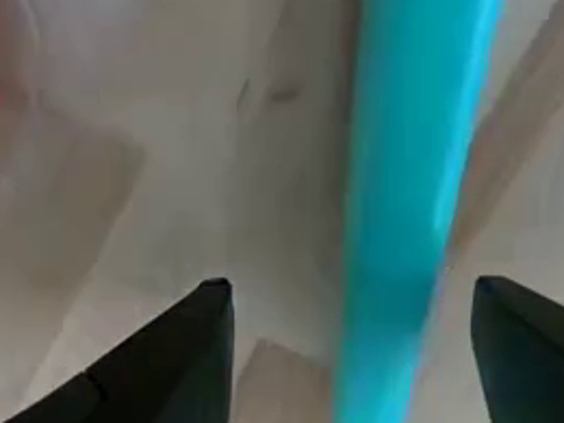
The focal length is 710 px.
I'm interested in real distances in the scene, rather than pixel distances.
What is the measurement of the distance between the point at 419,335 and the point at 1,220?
6.8 centimetres

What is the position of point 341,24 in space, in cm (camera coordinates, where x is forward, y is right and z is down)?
(10.6, 0.9, -2.8)

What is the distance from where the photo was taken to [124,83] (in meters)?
0.106

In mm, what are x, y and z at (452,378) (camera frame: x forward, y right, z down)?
(126, 30, 30)

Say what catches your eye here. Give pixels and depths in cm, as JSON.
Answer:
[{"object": "teal utensil handle", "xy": [426, 137], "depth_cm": 10.1}]

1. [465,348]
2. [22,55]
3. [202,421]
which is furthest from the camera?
[465,348]

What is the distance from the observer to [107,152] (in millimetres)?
109

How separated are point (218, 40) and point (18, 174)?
0.121 feet

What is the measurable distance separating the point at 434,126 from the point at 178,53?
3.9 cm

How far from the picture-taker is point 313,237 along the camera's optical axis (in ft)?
0.381

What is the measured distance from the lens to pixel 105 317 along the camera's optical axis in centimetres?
11.7

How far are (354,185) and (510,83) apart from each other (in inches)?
1.21

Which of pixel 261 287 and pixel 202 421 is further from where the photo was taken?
pixel 261 287

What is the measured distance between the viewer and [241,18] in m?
0.105

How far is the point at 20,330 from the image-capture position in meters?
0.116

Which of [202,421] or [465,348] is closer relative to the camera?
[202,421]

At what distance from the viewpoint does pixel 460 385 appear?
4.99 inches

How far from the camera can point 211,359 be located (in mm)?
85
